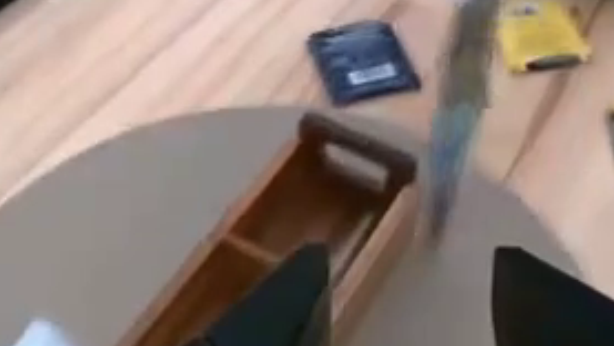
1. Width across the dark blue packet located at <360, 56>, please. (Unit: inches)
2.5 inches
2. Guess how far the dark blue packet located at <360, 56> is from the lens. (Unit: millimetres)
514 millimetres
